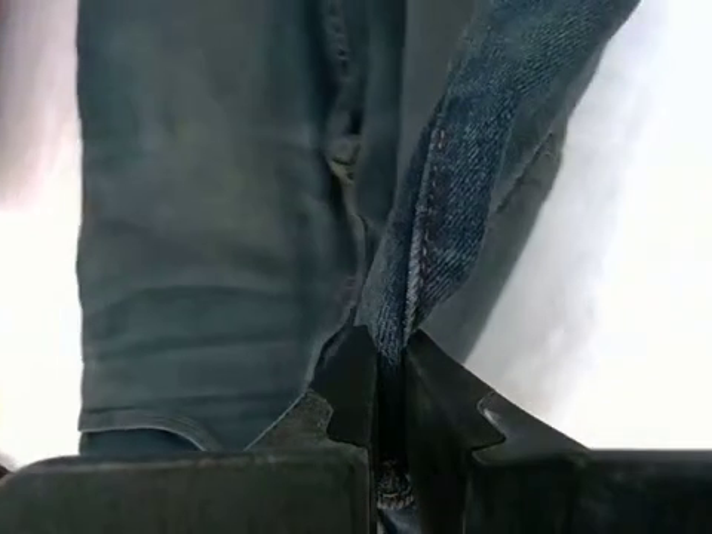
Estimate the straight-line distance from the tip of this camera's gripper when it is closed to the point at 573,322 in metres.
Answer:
0.223

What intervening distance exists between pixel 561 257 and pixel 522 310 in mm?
40

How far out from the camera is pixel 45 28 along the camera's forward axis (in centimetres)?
41.3

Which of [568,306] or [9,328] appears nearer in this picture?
[568,306]

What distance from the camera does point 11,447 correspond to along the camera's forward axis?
405mm

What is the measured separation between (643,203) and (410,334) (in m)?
0.254

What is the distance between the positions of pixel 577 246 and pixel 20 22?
0.497 metres

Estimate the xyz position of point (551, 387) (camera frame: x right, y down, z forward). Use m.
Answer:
(0.120, 0.075, 0.297)

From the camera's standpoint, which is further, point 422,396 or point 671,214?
point 671,214

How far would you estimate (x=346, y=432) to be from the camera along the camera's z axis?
6.2cm

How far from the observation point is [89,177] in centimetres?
36.0

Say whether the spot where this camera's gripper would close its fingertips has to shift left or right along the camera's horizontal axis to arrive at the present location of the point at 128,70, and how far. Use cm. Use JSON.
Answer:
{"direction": "left", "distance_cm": 17.7}

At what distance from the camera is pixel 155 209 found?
0.342 m

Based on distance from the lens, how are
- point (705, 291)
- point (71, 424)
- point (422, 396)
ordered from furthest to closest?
point (71, 424)
point (705, 291)
point (422, 396)

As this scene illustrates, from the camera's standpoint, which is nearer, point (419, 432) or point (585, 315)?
point (419, 432)

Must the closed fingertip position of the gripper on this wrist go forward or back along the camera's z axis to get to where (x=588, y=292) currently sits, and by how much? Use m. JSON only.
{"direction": "forward", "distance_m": 0.183}

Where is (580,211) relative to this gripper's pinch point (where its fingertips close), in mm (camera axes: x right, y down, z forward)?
(129, -54, 184)

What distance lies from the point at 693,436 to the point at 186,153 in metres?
0.370

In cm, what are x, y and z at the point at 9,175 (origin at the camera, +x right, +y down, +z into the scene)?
(-31.0, -8.2, 41.8)

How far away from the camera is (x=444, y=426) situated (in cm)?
6.6

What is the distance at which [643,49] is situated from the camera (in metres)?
0.288

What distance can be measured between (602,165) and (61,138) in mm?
422

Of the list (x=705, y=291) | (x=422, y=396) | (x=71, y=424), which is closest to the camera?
(x=422, y=396)

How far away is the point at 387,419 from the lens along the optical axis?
0.093 meters

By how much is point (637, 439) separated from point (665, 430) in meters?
0.017

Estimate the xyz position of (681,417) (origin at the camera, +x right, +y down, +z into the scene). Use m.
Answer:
(0.191, 0.089, 0.284)

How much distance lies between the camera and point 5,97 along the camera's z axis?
421 mm
